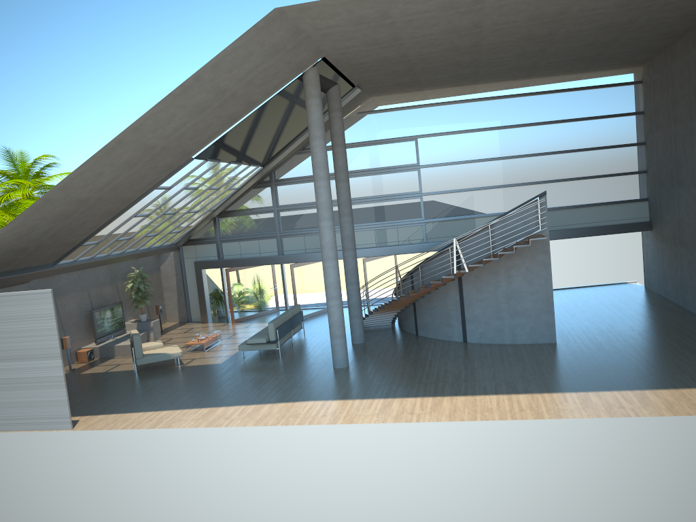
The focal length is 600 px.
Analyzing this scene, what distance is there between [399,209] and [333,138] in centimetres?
468

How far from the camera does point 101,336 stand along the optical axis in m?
18.3

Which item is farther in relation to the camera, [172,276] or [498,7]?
[172,276]

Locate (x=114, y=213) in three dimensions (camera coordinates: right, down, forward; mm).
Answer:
(-5660, -1145, 14611)

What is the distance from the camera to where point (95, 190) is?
12.5 metres

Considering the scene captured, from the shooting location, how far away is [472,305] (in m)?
15.1

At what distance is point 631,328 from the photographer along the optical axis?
1507 centimetres

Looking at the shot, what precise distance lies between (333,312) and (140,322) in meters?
8.82

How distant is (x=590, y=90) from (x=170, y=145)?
13459 mm

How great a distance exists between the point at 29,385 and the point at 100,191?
4.14 m

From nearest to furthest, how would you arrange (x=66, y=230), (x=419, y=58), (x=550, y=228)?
(x=66, y=230) < (x=419, y=58) < (x=550, y=228)

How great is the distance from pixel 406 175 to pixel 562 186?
5.03 meters

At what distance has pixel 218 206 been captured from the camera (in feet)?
66.4

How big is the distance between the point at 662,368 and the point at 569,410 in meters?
2.96

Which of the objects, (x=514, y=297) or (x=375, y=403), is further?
(x=514, y=297)

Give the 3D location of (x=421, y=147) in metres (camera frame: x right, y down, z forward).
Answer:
(2.37, -3.69, 19.53)

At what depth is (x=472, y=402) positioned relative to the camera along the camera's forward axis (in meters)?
10.9

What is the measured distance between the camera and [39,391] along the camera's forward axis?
1172cm

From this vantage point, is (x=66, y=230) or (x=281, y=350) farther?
(x=281, y=350)

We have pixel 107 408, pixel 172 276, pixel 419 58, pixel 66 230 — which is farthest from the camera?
pixel 172 276

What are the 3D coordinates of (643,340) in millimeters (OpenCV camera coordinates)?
(6817, 1828, 13914)

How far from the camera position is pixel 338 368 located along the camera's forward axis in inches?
557

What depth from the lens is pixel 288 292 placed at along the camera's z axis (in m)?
28.0
